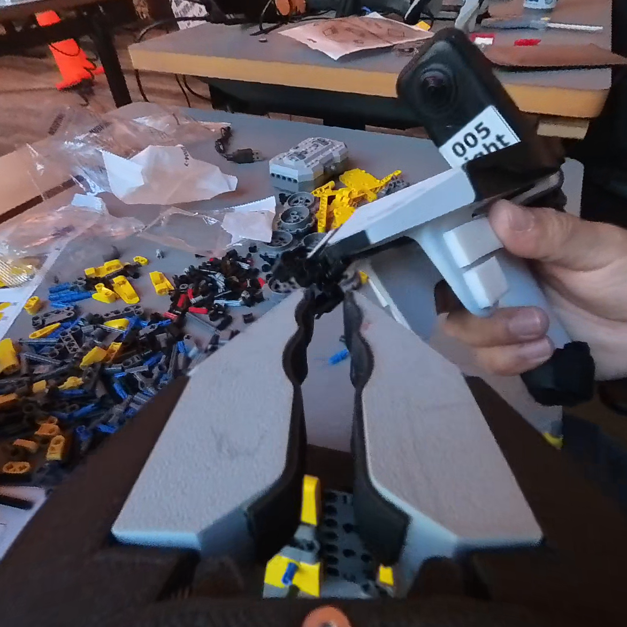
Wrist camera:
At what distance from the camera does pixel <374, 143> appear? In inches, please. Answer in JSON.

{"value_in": 24.7}

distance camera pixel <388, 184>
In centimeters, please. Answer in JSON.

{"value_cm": 51.6}

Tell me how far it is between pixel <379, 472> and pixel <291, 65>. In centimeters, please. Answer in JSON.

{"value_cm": 70.4}

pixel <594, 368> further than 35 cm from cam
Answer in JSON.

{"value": false}

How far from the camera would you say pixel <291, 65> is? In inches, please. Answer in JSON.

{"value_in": 25.8}

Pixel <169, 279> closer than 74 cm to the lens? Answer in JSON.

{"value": true}

